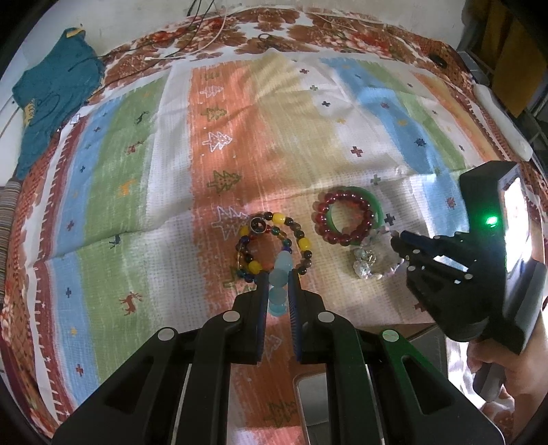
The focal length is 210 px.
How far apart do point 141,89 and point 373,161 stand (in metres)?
0.502

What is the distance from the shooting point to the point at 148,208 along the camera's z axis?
0.225 meters

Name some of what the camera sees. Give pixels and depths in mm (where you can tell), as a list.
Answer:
- dark red bead bracelet (344, 219)
- green bangle (371, 201)
- multicolour bead bracelet (274, 246)
- metal-edged container (311, 403): 112 mm
- striped cloth (274, 120): 291 mm
- pale blue bead bracelet (279, 284)

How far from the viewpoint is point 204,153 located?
0.262m

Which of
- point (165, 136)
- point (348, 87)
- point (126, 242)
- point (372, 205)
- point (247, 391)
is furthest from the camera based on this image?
point (348, 87)

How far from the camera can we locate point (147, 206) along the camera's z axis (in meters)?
0.226

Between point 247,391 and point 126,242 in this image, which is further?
point 126,242

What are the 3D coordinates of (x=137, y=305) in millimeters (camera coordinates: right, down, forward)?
(-155, 88, 183)

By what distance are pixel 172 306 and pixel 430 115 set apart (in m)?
0.605

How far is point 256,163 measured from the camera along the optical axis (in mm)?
259

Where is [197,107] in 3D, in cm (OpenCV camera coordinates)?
(-13.4, -19.8, 29.4)

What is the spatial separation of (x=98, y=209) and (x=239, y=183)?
21.6 centimetres

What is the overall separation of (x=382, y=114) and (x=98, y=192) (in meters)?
0.504

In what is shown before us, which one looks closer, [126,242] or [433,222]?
[126,242]

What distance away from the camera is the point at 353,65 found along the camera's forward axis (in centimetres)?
39.4

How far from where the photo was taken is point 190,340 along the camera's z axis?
0.219 ft

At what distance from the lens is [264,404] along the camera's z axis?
0.153m

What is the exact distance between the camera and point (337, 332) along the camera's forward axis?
67 mm
